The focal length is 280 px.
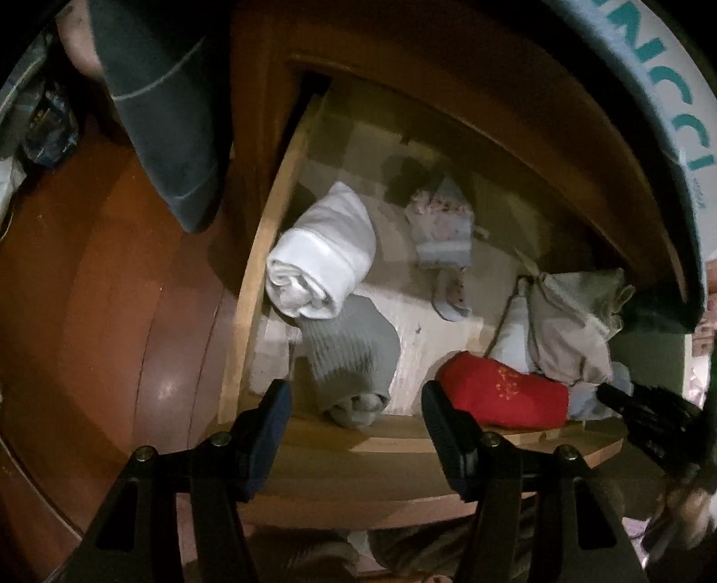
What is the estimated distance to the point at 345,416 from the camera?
0.560 feet

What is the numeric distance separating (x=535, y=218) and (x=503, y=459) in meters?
0.373

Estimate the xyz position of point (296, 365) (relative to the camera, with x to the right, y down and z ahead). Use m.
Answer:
(-0.049, 0.059, 0.212)

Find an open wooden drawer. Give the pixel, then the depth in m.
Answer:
[251, 286], 0.146 m

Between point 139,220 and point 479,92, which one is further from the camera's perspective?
point 139,220

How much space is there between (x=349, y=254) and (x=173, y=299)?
416 mm

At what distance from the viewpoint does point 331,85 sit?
7.45 inches

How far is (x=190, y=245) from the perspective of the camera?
0.446 metres

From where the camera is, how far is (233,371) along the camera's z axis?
0.135 meters

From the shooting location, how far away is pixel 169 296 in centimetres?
42.0

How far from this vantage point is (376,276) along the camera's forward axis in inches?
9.58

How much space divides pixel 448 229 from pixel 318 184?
12.4 cm

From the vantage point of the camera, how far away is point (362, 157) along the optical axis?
0.258 meters

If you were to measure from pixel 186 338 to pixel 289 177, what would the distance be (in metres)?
0.394

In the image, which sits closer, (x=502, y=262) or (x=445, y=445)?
(x=445, y=445)

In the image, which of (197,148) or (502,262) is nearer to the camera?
(197,148)

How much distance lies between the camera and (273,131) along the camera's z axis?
0.535ft

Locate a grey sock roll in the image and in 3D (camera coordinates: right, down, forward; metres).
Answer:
(355, 364), at (-0.002, 0.048, 0.180)

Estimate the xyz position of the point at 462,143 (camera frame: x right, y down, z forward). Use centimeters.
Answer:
(11.8, -16.9, 27.0)
